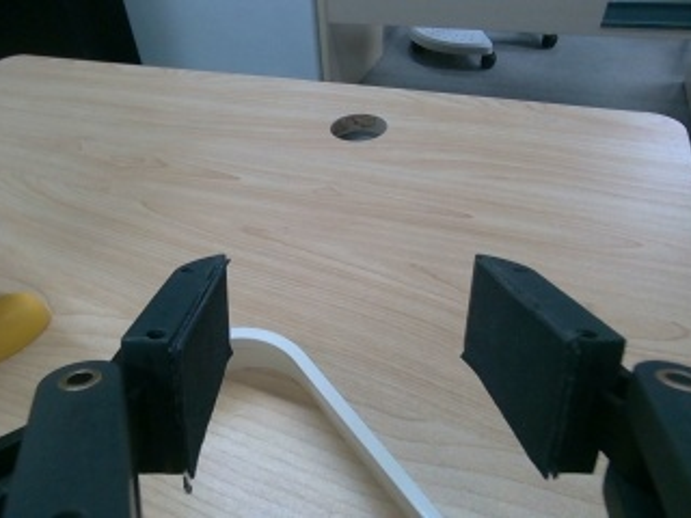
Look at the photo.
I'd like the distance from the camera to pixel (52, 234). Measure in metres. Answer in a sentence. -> The camera is separated from pixel (52, 234) by 0.322 meters.
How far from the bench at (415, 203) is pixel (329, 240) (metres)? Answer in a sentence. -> Measured point to point, pixel (329, 240) and the bench at (415, 203) are 0.069 meters apart.
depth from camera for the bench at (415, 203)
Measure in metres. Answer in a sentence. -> Along the camera's viewing axis, the bench at (415, 203) is 0.329 meters out.
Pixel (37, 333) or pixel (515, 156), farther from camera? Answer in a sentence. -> Given pixel (37, 333) and pixel (515, 156), the farther one from the lens is pixel (515, 156).
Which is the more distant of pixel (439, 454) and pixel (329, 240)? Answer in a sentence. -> From the camera's viewpoint, the farther of pixel (439, 454) and pixel (329, 240) is pixel (329, 240).
